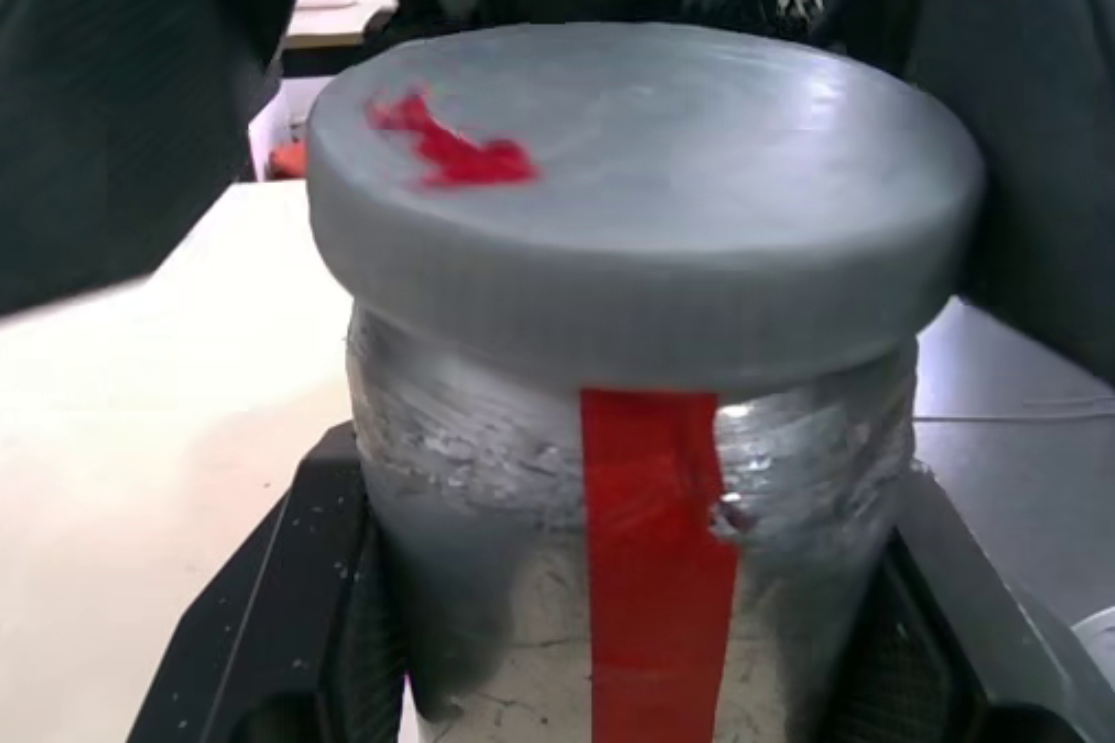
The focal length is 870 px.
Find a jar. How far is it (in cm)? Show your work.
Pixel: (645, 730)
Endpoints: (363, 463), (907, 463)
Apparent size = 907 - 363 = 544 px
Real size ≈ 4.0 cm
Depth = focal length · real size / apparent size = 870 · 4.0 / 544 = 6.4 cm
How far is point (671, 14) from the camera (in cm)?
10.7
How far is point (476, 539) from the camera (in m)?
0.06
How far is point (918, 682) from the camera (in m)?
0.06
